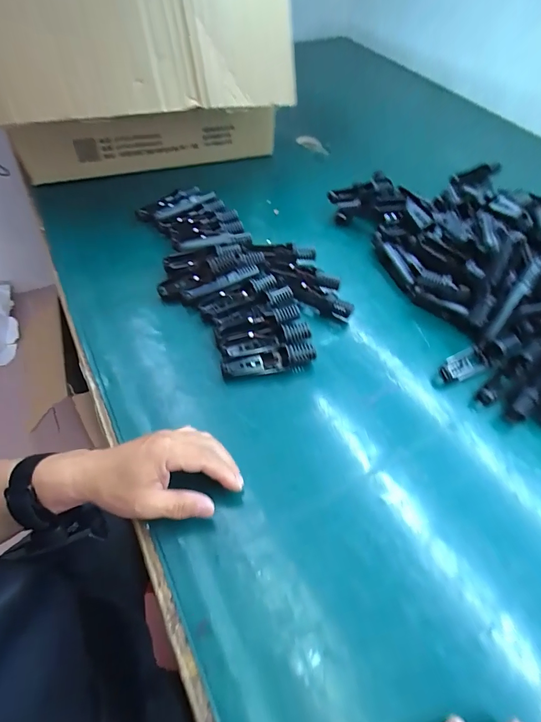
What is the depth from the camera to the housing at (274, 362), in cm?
46.5
